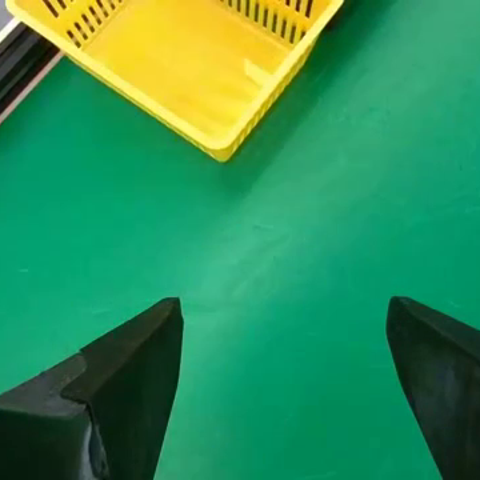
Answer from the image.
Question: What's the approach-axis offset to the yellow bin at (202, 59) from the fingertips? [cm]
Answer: 19.5

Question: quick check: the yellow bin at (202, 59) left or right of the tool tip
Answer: left

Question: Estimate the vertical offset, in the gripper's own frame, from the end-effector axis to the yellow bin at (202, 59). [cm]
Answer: 7.2 up

